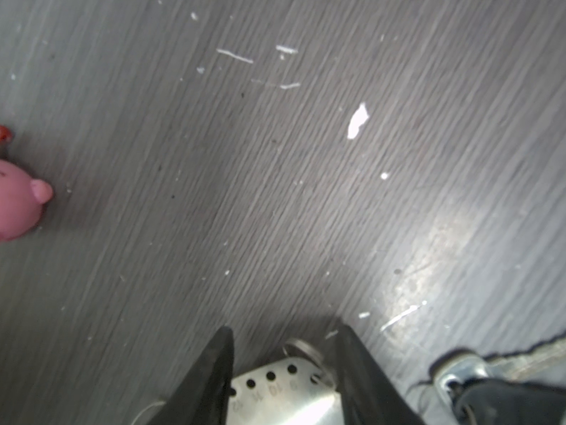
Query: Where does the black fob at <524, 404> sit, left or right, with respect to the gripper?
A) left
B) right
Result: B
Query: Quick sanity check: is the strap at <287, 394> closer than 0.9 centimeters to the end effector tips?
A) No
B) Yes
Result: A
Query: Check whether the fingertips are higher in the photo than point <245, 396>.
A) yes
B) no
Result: A
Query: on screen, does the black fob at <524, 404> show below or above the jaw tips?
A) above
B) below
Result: B
